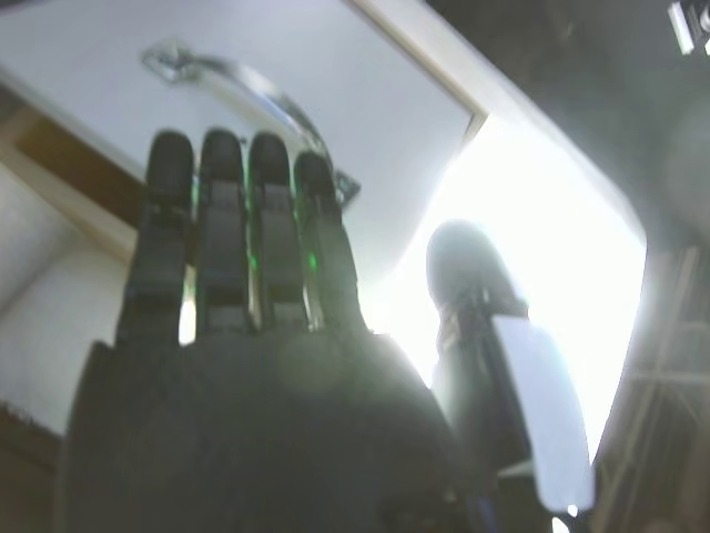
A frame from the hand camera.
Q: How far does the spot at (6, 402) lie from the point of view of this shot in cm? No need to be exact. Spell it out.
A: thirty-three centimetres
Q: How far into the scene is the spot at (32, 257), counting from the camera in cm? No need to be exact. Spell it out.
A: thirty-two centimetres
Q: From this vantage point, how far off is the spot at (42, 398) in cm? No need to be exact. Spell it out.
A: thirty-two centimetres
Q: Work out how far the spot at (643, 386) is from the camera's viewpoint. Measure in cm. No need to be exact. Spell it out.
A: one hundred sixty-seven centimetres
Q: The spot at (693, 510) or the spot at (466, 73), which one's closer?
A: the spot at (466, 73)
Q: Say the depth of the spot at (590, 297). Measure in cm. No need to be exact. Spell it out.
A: fifty-six centimetres
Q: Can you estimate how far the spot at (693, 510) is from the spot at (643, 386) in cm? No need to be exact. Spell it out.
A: fifty-four centimetres
